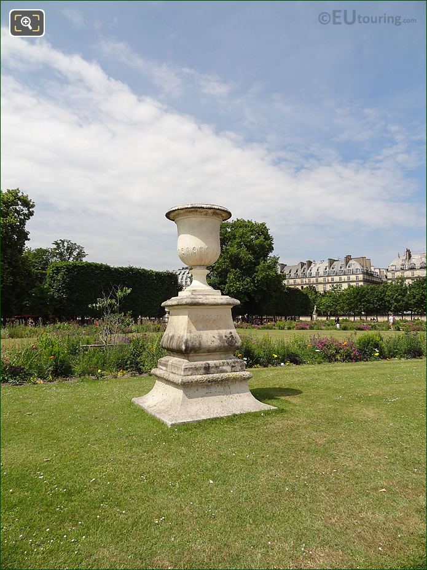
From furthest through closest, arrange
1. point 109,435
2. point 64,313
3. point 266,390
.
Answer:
1. point 64,313
2. point 266,390
3. point 109,435

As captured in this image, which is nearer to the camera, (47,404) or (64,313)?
(47,404)

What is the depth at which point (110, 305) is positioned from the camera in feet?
87.9

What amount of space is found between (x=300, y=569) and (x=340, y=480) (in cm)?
116

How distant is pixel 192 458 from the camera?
11.6 feet

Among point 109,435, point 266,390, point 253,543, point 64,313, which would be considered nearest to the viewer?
point 253,543

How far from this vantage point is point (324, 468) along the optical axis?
3.30m

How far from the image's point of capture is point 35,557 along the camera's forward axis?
217 centimetres

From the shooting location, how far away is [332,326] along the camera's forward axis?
31.7 metres

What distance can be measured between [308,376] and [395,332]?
1955 cm

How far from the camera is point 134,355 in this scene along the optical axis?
9375mm

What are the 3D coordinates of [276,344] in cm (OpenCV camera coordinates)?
(207, 193, 1195)

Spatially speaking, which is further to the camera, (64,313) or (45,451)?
(64,313)

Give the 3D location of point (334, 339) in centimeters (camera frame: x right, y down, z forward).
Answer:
(401, 181, 1213)

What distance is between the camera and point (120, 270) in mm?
29609

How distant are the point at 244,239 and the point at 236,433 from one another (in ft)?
112

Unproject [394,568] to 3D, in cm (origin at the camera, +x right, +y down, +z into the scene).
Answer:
(102, 160, 206)

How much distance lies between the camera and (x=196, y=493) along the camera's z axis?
9.45ft

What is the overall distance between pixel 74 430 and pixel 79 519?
1958mm

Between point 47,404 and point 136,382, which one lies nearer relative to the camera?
point 47,404

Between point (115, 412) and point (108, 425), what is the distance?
60 cm

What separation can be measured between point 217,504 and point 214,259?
3616mm

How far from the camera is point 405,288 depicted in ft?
182
